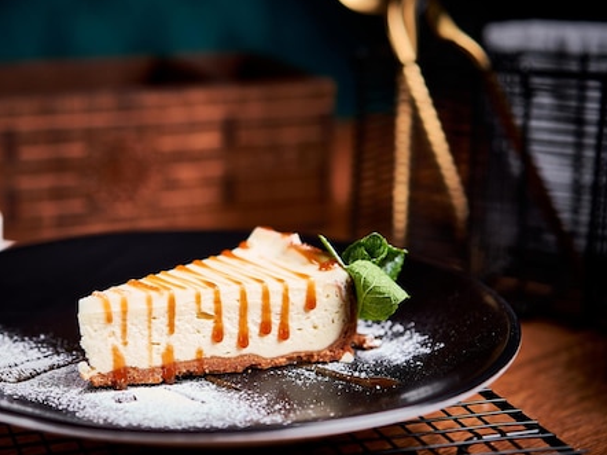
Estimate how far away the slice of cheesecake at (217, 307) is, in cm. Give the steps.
Endpoints: (78, 325), (353, 292)
Physical size ≈ 17.9 cm
Size in pixels = √((353 − 78)² + (325 − 292)²) = 277 px
Focal length ≈ 960 px
Distance from the camera = focal length × physical size / size in pixels = 960 × 17.9 / 277 = 62.0 cm
